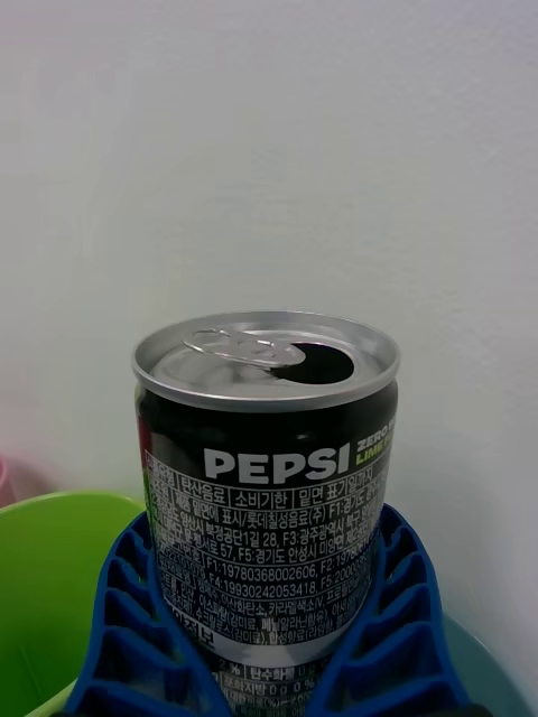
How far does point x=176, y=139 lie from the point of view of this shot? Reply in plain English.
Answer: Point x=176, y=139 lies at roughly 20.7 centimeters from the camera.
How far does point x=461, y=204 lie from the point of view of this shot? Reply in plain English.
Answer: Point x=461, y=204 lies at roughly 16.0 centimeters from the camera.
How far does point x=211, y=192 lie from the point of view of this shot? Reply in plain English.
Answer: Point x=211, y=192 lies at roughly 20.8 centimeters from the camera.
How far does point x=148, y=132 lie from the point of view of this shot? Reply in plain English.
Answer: Point x=148, y=132 lies at roughly 21.4 centimeters from the camera.
